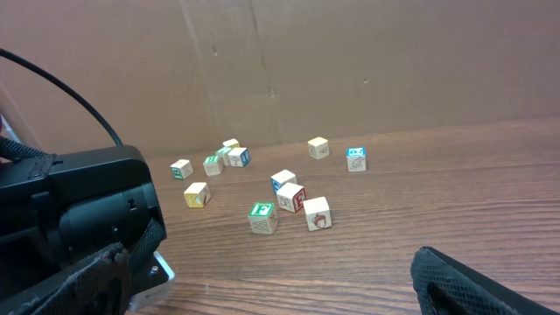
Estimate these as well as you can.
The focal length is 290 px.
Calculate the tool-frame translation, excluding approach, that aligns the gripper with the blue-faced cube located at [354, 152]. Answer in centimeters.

12.8 centimeters to the right; 12.2 centimeters down

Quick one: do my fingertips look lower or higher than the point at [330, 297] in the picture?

higher

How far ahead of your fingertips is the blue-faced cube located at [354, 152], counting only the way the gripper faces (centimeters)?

approx. 36.8 centimeters

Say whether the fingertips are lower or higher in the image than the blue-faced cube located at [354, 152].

lower

